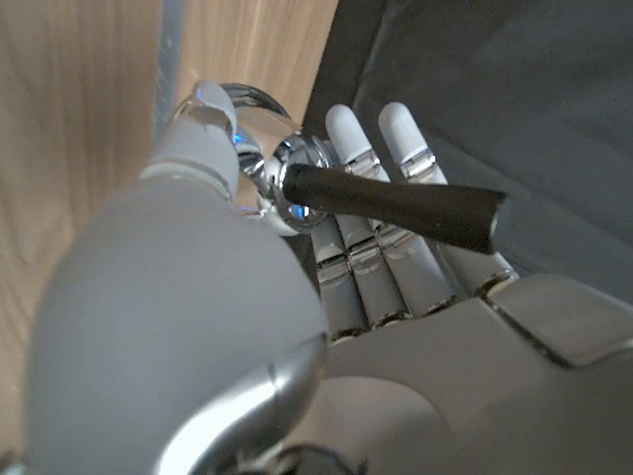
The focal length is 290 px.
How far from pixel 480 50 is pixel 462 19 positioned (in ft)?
0.145

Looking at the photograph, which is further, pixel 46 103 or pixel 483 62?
pixel 483 62

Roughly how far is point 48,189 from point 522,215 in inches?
20.46

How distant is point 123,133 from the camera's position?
0.260m

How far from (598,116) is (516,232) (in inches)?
6.41

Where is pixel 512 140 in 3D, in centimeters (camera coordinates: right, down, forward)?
(27.1, -12.3, 37.8)

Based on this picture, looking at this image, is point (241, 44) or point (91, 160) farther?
point (241, 44)

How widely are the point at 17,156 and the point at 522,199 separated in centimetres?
51.8

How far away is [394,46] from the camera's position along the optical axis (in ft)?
1.360

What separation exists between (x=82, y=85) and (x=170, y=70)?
2.70 inches

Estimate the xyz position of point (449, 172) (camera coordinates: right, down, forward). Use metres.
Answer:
(0.204, -0.092, 0.429)

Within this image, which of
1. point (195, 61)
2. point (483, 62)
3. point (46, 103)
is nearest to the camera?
point (46, 103)

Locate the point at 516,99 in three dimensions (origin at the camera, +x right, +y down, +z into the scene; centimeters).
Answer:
(26.5, -16.8, 36.3)

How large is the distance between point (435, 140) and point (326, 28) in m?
0.222

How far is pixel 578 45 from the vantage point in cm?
32.0

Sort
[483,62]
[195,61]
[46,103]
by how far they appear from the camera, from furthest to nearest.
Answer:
[483,62], [195,61], [46,103]

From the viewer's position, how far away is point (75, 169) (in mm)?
242

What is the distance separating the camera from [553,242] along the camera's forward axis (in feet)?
1.288

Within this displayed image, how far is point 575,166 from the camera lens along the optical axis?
1.162 ft

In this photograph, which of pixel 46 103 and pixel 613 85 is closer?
pixel 46 103

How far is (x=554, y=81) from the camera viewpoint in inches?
13.36

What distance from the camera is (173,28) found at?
0.827ft

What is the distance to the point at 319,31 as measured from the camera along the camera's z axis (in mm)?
429
